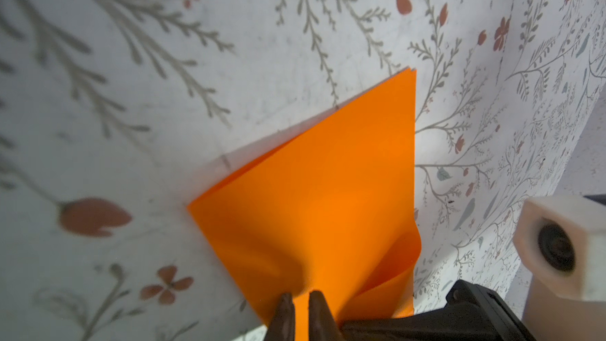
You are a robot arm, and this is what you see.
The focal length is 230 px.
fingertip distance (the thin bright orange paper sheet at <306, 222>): 3 centimeters
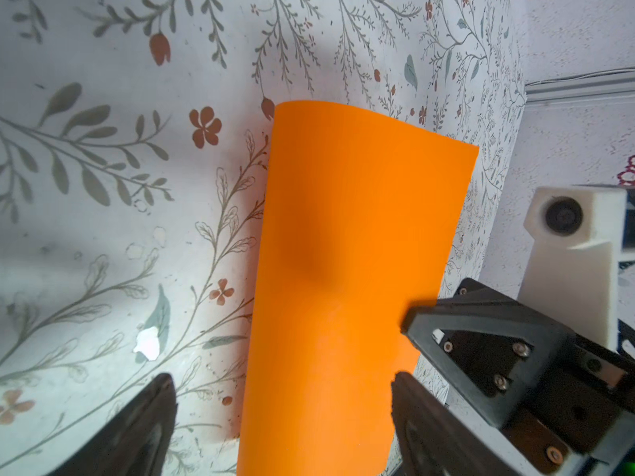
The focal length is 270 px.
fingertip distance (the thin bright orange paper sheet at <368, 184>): 9 centimeters
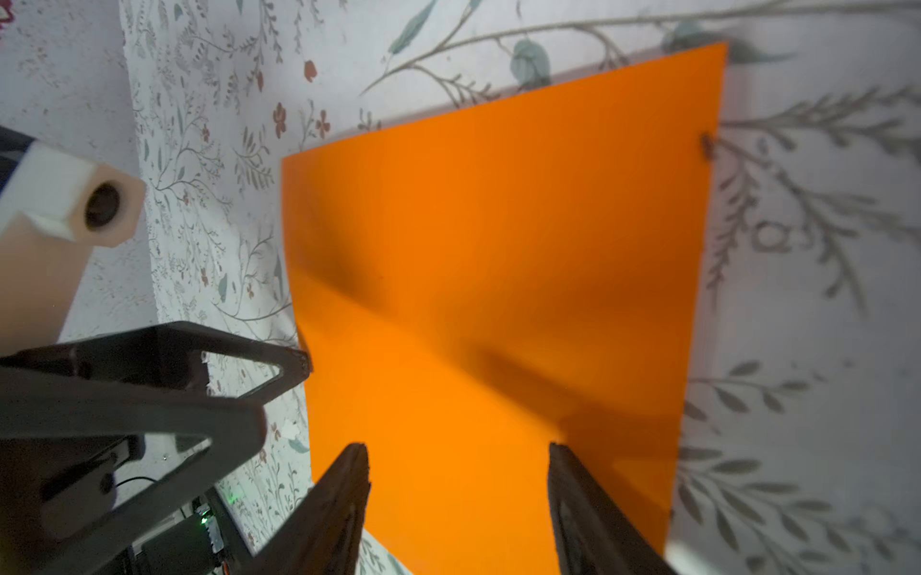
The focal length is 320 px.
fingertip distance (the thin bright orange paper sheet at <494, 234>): 7 centimeters
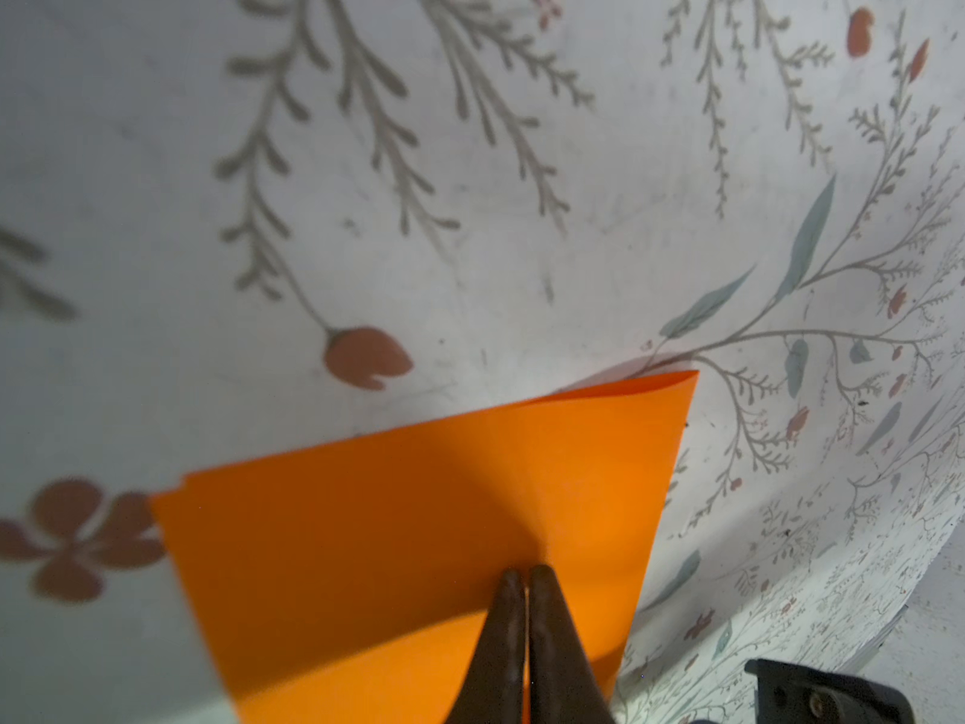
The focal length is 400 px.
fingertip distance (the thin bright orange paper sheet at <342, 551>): 4 centimeters
